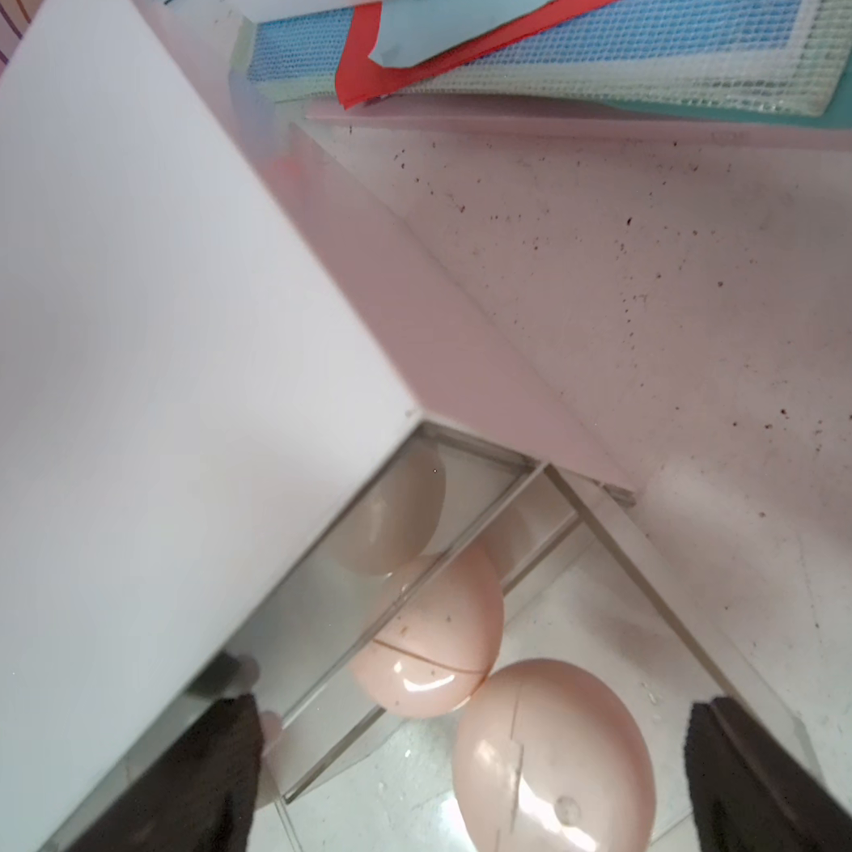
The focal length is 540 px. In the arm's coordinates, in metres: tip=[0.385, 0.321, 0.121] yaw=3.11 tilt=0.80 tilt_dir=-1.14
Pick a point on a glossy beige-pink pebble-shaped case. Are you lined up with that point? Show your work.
Glossy beige-pink pebble-shaped case: at (554, 777)
Going straight down, the gripper lands at: (556, 688)
Offset right in the image ≈ 0.001 m
Offset up in the image ≈ -0.016 m
Image right, in the arm's axes = (cos(yaw), sin(yaw)) = (cos(3.11), sin(3.11)) = (-1.000, 0.032)
Image up, in the arm's axes = (-sin(yaw), cos(yaw)) = (-0.032, -1.000)
Move = offset right × image right + offset up × image up = 0.001 × (-1.000, 0.032) + (-0.016) × (-0.032, -1.000) = (0.000, 0.016) m
New position = tip + move = (0.385, 0.321) + (0.000, 0.016) = (0.385, 0.337) m
Length of the move = √(0.000² + 0.016²) = 0.016 m
Lined up (within 0.02 m)? 0.016 < 0.02, so yes
